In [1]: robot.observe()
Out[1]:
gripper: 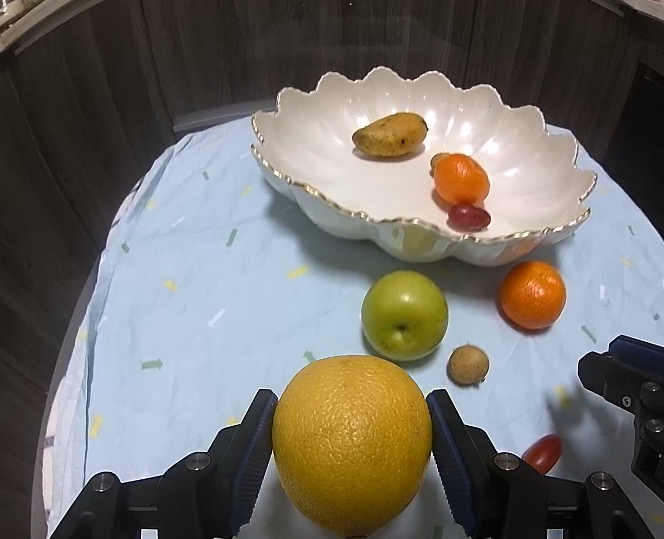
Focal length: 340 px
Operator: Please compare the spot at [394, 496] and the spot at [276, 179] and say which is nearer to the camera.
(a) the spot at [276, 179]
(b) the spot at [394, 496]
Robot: b
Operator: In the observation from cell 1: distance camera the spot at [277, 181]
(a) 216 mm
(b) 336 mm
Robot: a
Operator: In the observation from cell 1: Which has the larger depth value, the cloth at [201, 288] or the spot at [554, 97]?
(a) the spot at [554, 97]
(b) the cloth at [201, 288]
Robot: a
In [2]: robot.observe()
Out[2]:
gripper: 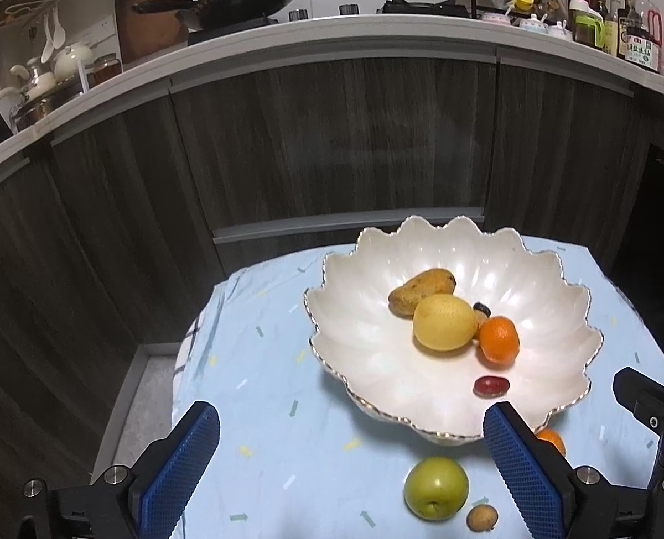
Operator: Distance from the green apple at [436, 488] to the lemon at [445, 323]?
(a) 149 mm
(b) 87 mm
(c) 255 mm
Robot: a
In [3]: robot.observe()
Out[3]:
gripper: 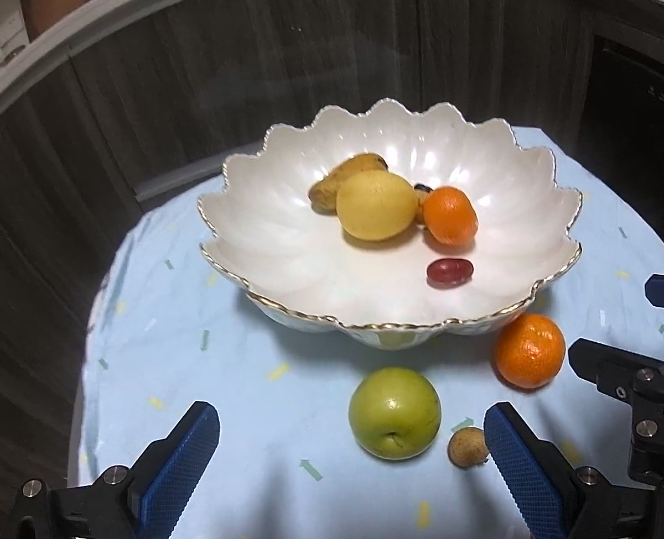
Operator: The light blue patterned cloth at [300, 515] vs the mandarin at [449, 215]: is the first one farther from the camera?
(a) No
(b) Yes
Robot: a
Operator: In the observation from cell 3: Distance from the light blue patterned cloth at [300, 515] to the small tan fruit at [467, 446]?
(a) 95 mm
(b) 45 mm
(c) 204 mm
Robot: a
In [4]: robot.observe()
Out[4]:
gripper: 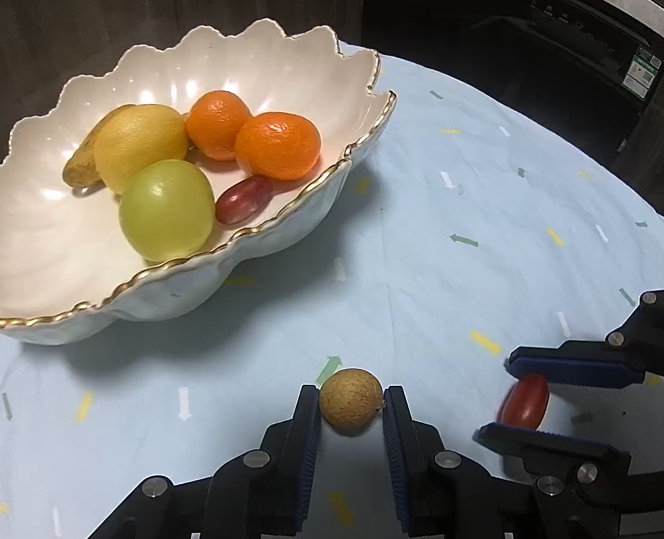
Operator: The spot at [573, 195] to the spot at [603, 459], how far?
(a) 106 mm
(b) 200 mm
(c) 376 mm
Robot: b
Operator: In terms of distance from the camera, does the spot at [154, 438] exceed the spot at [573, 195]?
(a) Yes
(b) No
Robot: b
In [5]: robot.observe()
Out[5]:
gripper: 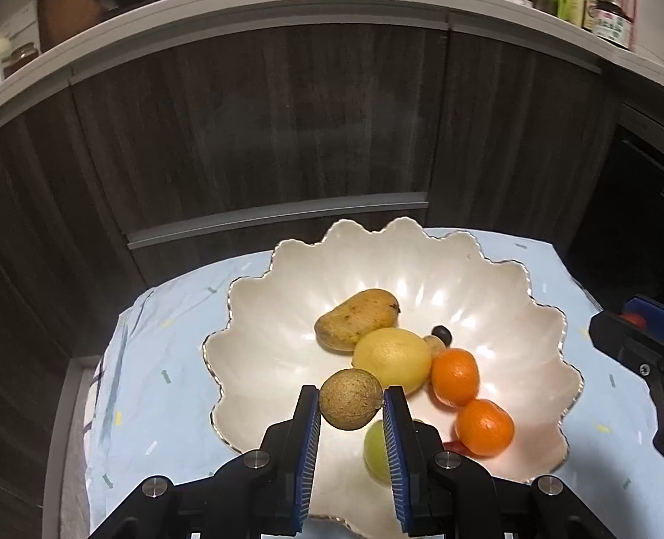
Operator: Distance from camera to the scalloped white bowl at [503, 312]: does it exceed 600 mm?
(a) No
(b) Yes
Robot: a
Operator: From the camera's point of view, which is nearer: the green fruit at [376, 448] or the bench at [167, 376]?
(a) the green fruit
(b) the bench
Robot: a
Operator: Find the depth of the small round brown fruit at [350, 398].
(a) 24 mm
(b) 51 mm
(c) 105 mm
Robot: c
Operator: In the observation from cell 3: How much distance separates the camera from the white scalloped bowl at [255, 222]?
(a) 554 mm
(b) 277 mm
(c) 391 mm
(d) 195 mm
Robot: b
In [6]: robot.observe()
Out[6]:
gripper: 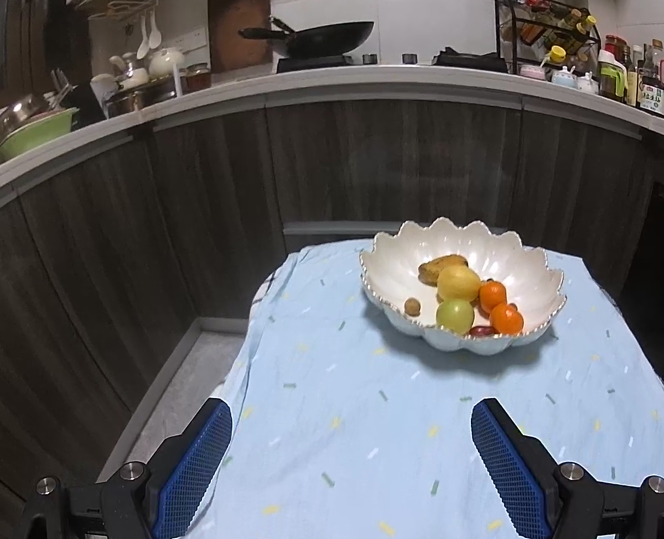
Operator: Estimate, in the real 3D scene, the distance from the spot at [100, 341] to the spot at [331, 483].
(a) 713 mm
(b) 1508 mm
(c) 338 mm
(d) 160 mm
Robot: a
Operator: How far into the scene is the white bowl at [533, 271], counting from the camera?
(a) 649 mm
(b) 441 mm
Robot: b
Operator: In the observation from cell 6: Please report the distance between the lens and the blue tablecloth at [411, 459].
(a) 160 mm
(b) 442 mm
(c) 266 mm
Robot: c
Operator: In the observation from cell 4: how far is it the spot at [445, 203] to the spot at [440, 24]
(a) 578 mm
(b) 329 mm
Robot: a
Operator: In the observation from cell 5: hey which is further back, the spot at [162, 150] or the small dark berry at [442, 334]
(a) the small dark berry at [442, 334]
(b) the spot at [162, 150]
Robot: b
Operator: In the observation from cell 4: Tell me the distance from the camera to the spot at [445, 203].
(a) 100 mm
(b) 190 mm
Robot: b
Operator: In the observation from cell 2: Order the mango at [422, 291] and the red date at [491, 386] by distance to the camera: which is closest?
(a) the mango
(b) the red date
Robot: b
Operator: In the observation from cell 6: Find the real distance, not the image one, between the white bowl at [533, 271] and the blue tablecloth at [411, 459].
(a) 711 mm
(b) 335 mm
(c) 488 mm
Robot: b
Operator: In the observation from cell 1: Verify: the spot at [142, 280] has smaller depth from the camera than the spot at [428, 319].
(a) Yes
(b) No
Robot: b
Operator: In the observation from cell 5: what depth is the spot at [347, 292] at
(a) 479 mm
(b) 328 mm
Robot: b
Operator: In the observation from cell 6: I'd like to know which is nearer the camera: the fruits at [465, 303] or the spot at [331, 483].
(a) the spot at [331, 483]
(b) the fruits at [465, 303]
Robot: a
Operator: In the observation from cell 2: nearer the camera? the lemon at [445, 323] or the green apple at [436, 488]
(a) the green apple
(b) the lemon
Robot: a
